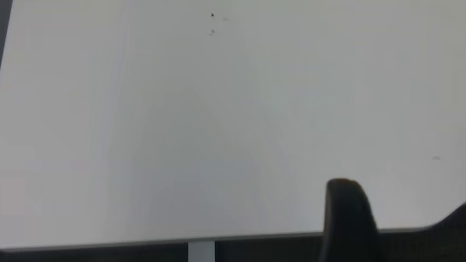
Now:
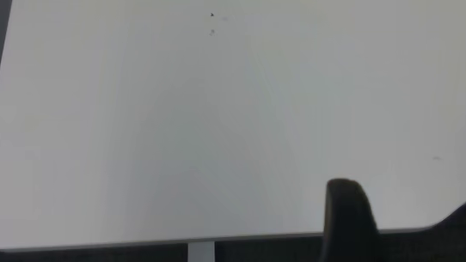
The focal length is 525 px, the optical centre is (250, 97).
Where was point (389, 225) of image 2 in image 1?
[389, 225]
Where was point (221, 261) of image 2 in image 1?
[221, 261]
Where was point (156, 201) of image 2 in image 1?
[155, 201]
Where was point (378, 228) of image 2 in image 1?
[378, 227]
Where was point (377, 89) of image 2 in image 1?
[377, 89]
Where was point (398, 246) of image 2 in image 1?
[398, 246]
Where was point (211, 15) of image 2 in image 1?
[212, 15]
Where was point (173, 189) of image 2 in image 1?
[172, 189]
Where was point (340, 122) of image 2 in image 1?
[339, 122]
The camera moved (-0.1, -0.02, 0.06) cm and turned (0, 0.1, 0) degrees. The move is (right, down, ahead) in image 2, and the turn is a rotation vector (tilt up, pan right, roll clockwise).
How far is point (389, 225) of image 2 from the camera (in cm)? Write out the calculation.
In image 1: (389, 225)
Lens distortion: small
Without the rotation = (389, 225) rotated by (0, -0.1, 0) degrees = (388, 225)
Disparity in x = 388 - 389 = -1 px, too small to triangulate
Estimated depth ~ 47.0 cm
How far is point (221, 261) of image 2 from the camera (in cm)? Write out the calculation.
In image 1: (221, 261)
Lens distortion: small
Without the rotation = (221, 261) rotated by (0, -0.1, 0) degrees = (220, 261)
Disparity in x = 220 - 221 = -1 px, too small to triangulate
Estimated depth ~ 124.1 cm
